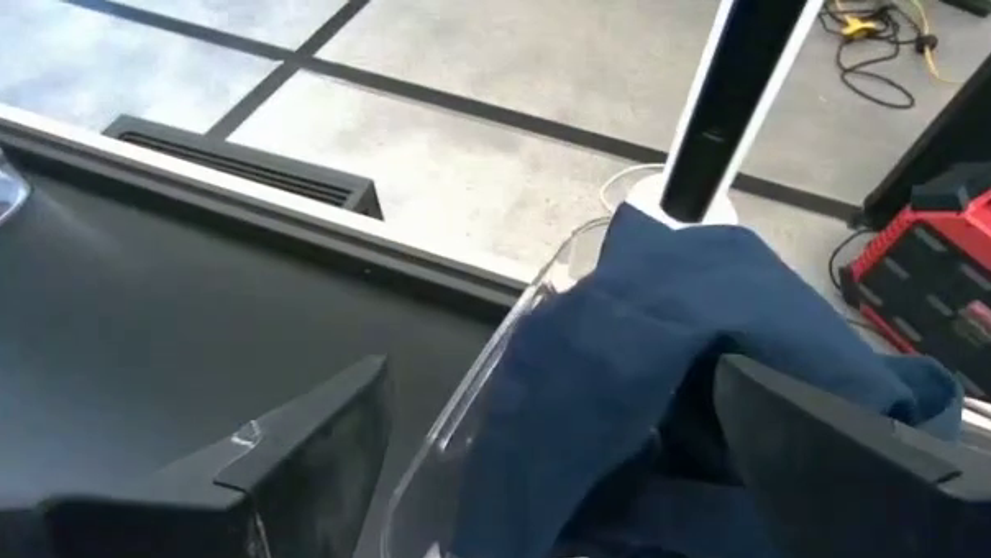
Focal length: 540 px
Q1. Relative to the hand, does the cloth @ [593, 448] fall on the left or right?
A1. Right.

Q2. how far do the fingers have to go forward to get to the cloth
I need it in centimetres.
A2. About 2.8 cm.

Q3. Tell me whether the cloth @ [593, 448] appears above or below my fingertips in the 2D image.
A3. Below.

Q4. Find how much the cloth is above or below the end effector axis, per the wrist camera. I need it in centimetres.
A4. Down: 3.8 cm.

